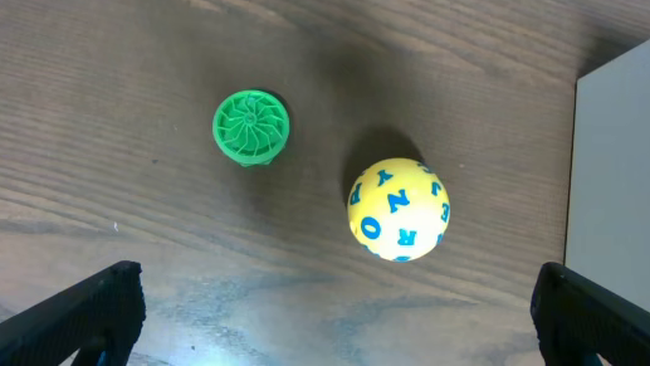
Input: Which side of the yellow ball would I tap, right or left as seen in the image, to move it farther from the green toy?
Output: left
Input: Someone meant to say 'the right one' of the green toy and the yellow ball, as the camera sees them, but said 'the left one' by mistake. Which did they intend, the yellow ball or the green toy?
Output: the yellow ball
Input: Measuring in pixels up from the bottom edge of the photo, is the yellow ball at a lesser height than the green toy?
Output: yes
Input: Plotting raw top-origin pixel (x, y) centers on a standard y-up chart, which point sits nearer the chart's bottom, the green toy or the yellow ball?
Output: the green toy
